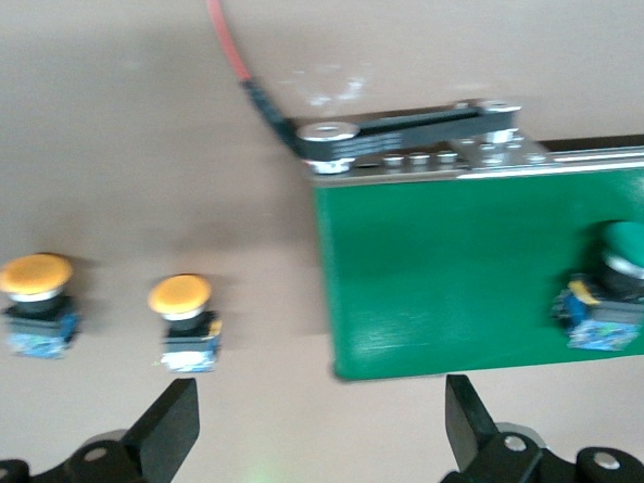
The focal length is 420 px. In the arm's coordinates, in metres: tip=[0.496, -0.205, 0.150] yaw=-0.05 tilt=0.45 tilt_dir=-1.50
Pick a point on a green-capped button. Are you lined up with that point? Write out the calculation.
Green-capped button: at (643, 244)
Spot straight below the gripper: (323, 251)
Gap right in the picture ≈ 0.178 m
Gap up in the picture ≈ 0.009 m
Picture right, in the arm's axes = (cos(yaw), sin(yaw)) = (cos(-0.05), sin(-0.05)) = (0.999, -0.050)
Picture up, in the arm's axes = (-sin(yaw), cos(yaw)) = (0.050, 0.999)
Move = gap right × picture right + gap up × picture up = 0.178 × (0.999, -0.050) + 0.009 × (0.050, 0.999) = (0.178, 0.000) m
Target = tip + move = (0.496, -0.205) + (0.178, 0.000) = (0.674, -0.205) m
Length of the move = √(0.178² + 0.000²) = 0.178 m
Lined up (within 0.02 m)? 0.178 ≥ 0.02, so no
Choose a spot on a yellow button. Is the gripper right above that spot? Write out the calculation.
Yellow button: at (181, 293)
Spot straight below the gripper: (323, 251)
Gap right in the picture ≈ -0.107 m
Gap up in the picture ≈ -0.060 m
Picture right, in the arm's axes = (cos(yaw), sin(yaw)) = (cos(-0.05), sin(-0.05)) = (0.999, -0.050)
Picture up, in the arm's axes = (-sin(yaw), cos(yaw)) = (0.050, 0.999)
Move = gap right × picture right + gap up × picture up = -0.107 × (0.999, -0.050) + (-0.060) × (0.050, 0.999) = (-0.110, -0.055) m
Target = tip + move = (0.496, -0.205) + (-0.110, -0.055) = (0.386, -0.260) m
Length of the move = √((-0.110)² + (-0.055)²) = 0.123 m
Lined up (within 0.02 m)? 0.123 ≥ 0.02, so no
